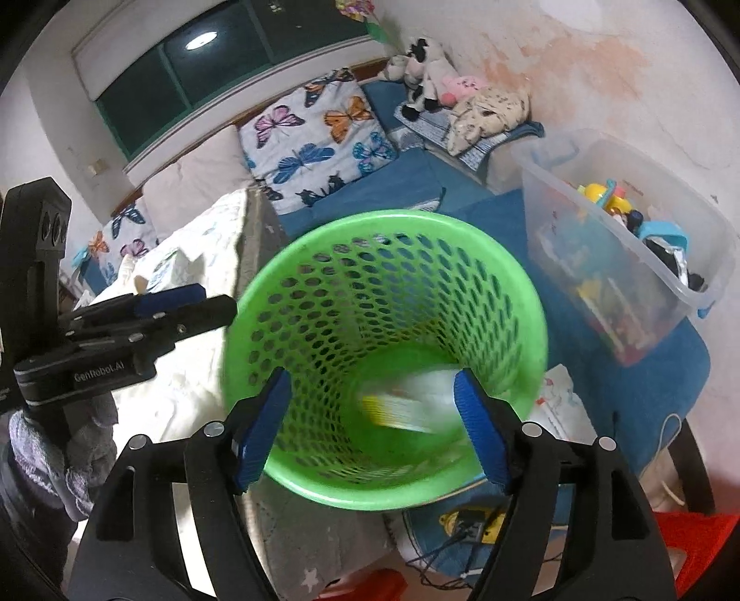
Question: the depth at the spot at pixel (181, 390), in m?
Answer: approximately 0.231 meters

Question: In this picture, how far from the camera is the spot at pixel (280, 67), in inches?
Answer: approximately 52.0 inches

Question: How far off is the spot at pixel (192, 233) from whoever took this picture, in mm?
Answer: approximately 496 millimeters

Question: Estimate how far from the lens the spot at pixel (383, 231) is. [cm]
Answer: approximately 29.8 centimeters

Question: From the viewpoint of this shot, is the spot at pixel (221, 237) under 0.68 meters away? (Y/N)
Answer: Y

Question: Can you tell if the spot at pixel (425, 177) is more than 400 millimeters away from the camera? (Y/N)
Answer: Y

